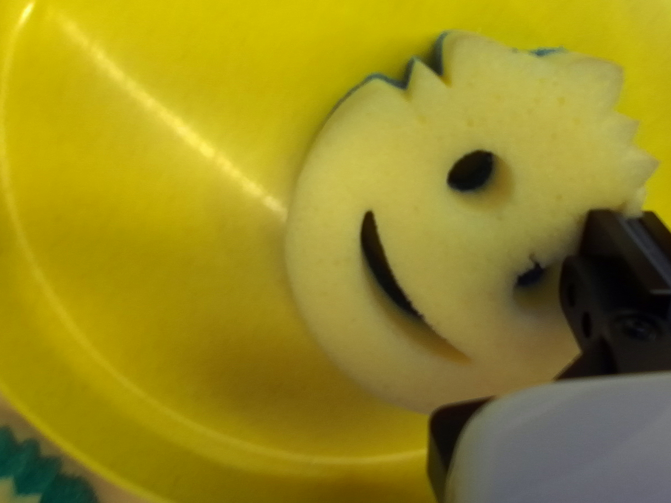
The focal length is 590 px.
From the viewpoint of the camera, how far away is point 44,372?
0.646 feet

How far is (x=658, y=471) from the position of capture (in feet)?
0.210

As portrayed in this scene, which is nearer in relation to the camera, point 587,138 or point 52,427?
point 587,138

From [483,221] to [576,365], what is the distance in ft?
0.186

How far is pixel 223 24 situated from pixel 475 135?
78mm

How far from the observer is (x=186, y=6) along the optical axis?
0.549 feet

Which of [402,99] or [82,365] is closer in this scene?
[402,99]

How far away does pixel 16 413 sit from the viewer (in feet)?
0.725

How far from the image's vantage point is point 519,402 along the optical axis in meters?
0.076

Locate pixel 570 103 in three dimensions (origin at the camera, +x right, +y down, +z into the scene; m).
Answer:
(0.058, -0.037, 0.142)

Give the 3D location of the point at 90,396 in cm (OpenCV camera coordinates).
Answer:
(-8.2, 4.9, 20.6)

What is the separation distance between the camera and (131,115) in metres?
0.179

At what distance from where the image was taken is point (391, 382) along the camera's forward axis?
0.573 feet

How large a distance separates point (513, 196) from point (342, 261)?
50 mm

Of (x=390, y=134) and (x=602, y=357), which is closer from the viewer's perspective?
(x=602, y=357)

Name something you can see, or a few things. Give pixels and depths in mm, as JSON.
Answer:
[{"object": "yellow plate", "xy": [121, 245], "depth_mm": 194}]

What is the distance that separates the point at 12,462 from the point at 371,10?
194 mm

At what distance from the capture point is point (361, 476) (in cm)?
22.0
